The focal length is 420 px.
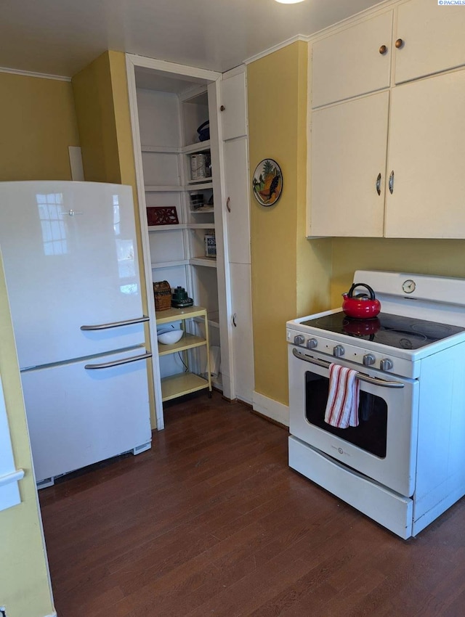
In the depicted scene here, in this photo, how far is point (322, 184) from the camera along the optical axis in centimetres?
237

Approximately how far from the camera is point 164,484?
2297 millimetres

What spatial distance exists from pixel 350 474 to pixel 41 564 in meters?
1.34

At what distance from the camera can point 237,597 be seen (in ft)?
5.26

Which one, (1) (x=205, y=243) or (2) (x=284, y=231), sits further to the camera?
(1) (x=205, y=243)

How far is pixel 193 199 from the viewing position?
3402 millimetres

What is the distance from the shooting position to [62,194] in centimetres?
209

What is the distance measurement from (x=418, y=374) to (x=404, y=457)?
14.4 inches

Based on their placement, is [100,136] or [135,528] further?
[100,136]

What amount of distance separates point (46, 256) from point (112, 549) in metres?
1.40

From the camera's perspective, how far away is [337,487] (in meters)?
2.08

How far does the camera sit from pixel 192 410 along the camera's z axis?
3137 mm

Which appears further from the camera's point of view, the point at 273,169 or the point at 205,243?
the point at 205,243

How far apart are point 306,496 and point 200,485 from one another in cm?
56

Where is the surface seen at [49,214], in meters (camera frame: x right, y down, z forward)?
(-0.90, -0.46, 2.07)

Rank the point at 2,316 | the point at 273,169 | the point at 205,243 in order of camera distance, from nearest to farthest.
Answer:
the point at 2,316, the point at 273,169, the point at 205,243

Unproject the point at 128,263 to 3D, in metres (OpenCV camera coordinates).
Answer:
(-0.58, -0.25, 2.35)

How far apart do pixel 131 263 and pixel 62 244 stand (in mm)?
383

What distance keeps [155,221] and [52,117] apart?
0.96m

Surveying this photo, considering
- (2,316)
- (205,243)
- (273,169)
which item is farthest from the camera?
(205,243)

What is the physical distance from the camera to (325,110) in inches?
89.9

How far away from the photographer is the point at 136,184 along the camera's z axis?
2.58 metres

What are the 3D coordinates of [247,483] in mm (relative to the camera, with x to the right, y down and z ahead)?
(80, 941, 2262)
